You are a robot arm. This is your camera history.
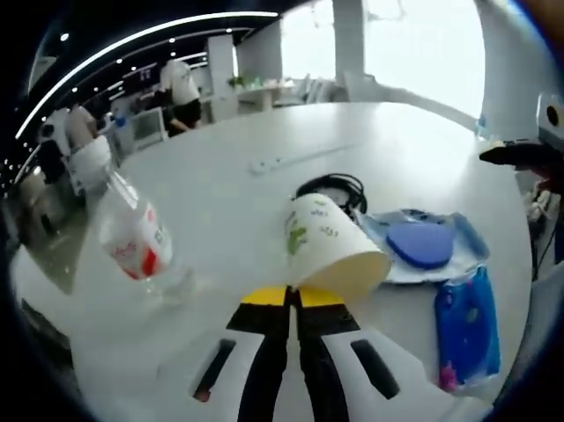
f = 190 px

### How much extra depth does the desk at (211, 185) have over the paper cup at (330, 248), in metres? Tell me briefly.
by 0.237 m

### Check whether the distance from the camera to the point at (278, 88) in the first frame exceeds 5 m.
No.

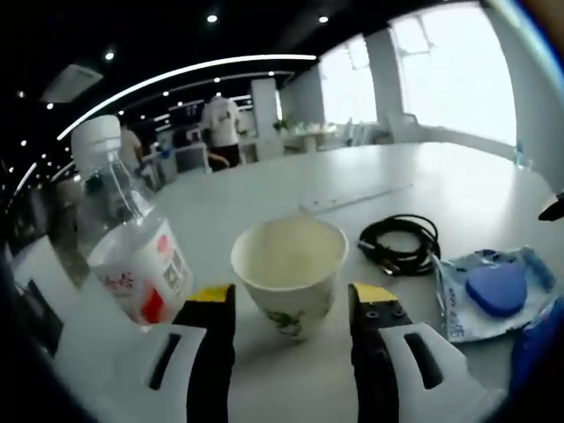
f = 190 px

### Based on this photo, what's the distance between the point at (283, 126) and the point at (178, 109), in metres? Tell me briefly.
About 1.930 m apart.

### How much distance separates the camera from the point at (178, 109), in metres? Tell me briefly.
2.240 m or so.

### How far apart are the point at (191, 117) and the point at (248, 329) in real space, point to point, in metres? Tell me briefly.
~3.087 m

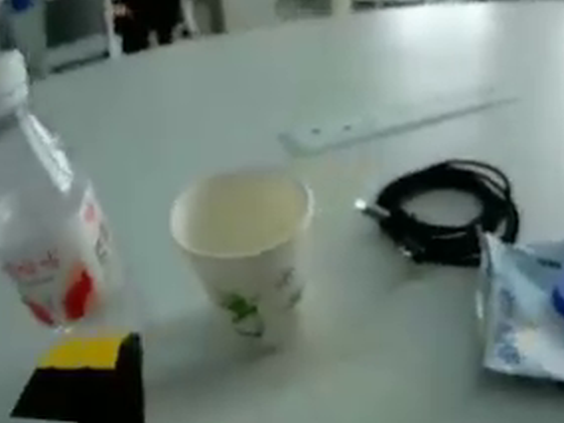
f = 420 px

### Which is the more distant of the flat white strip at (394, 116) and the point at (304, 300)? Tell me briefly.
The flat white strip at (394, 116) is farther.

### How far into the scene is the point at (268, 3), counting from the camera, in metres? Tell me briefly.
2.810 m.

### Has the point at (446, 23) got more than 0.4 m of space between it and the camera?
Yes.

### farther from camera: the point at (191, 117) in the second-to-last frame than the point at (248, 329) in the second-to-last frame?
Yes.

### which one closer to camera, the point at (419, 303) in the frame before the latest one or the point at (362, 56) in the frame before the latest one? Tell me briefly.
The nearer one is the point at (419, 303) in the frame before the latest one.

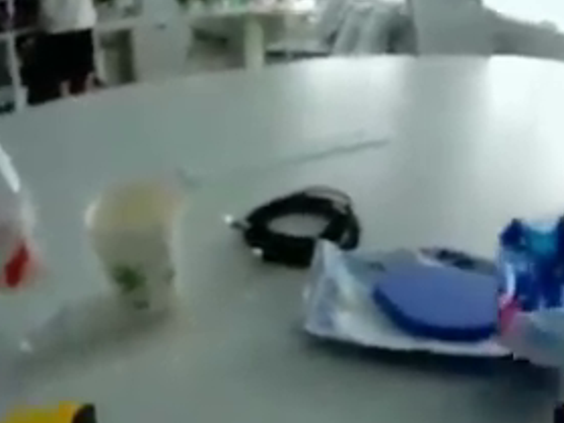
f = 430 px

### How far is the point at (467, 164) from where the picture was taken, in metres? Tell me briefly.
It's 0.533 m away.

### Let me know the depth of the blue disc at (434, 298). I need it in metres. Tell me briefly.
Estimated at 0.293 m.

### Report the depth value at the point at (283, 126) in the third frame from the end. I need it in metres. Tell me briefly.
Depth: 3.289 m.

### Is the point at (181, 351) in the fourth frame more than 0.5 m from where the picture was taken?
No.

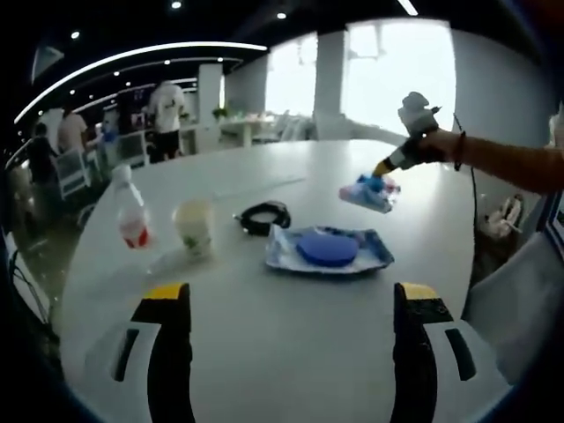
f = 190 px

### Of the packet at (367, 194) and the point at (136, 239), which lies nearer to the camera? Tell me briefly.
The point at (136, 239) is closest.

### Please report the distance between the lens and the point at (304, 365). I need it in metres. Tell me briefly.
I'd estimate 0.147 m.

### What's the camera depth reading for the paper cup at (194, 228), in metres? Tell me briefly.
0.245 m.

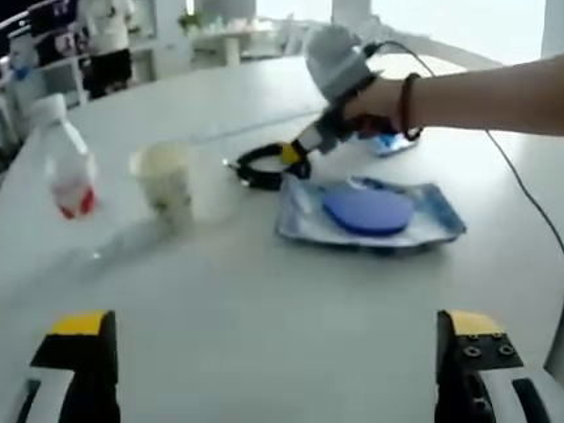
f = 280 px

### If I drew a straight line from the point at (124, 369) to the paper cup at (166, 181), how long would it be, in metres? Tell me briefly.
It comes to 0.175 m.

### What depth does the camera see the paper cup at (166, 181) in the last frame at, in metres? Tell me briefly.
Estimated at 0.247 m.

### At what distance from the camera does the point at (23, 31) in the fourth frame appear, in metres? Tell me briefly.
It's roughly 2.209 m from the lens.

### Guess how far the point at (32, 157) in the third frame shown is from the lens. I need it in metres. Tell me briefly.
0.149 m.

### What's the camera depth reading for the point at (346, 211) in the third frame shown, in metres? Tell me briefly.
It's 0.319 m away.

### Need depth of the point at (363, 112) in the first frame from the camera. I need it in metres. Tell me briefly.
The camera is 0.828 m from the point at (363, 112) in the first frame.

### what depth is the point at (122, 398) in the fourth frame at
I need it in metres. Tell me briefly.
Looks like 0.236 m.

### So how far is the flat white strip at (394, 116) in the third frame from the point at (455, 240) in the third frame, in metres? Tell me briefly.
My estimate is 0.224 m.

